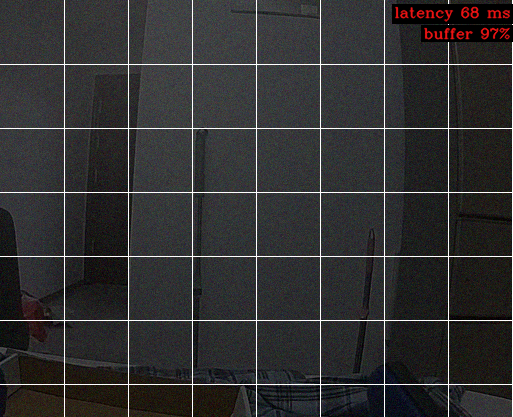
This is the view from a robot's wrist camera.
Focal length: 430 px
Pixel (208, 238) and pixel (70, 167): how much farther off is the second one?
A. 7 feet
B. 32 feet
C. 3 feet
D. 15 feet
A. 7 feet

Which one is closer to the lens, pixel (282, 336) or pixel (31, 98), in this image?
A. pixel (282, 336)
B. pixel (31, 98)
A. pixel (282, 336)

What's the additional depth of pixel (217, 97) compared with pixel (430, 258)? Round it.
1 foot.

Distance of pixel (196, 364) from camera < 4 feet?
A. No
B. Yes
A. No

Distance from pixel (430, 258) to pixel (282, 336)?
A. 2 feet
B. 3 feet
A. 2 feet

